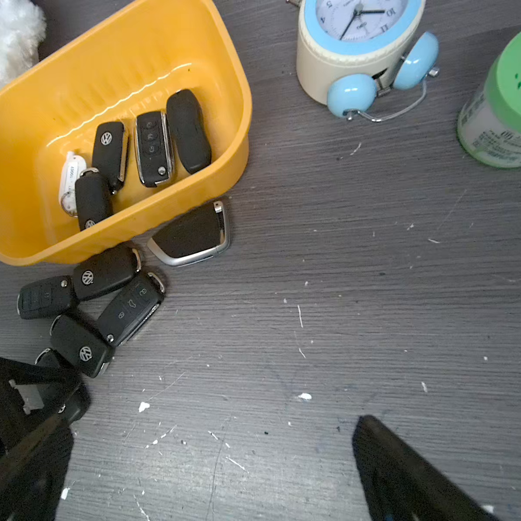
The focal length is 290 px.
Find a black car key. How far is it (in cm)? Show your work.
Pixel: (139, 299)
Edge pixels: (103, 337), (159, 278)
Size in the image = sqrt((159 - 103)**2 + (337 - 278)**2) = 81 px
Physical size ~ 7.0 cm
Depth = focal length * physical size / size in the image = 290 * 7.0 / 81 = 25.1 cm
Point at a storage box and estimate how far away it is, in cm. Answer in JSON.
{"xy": [159, 49], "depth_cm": 27.2}
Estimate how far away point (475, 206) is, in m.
0.21
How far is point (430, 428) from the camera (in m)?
0.20
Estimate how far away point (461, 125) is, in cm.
21.3
